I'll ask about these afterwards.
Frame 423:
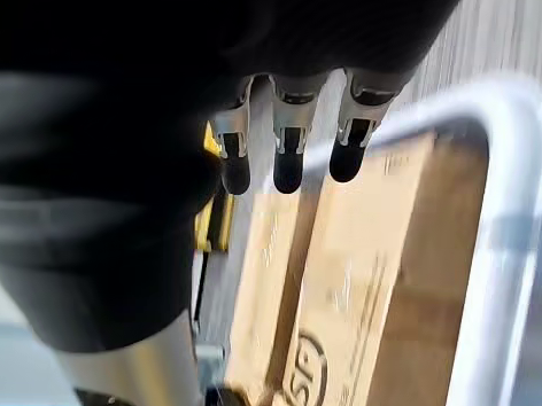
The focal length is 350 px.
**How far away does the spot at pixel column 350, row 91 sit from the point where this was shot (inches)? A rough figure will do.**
4

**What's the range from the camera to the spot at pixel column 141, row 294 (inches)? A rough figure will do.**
3

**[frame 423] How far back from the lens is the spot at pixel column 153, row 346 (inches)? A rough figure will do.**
3

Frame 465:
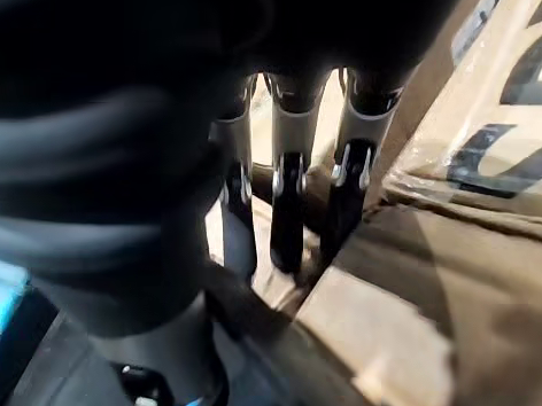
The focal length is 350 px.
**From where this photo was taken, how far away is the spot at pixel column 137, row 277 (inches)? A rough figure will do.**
3

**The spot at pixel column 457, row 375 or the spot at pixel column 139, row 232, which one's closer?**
spot at pixel column 139, row 232

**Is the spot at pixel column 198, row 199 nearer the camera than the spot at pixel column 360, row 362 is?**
Yes

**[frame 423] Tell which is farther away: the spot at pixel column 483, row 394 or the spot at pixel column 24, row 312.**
spot at pixel column 483, row 394

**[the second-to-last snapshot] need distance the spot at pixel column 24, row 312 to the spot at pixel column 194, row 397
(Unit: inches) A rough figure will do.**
2

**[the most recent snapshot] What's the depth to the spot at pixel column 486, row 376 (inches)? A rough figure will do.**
5

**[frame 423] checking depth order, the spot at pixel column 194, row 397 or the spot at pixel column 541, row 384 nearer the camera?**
spot at pixel column 194, row 397

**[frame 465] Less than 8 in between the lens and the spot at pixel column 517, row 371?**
Yes

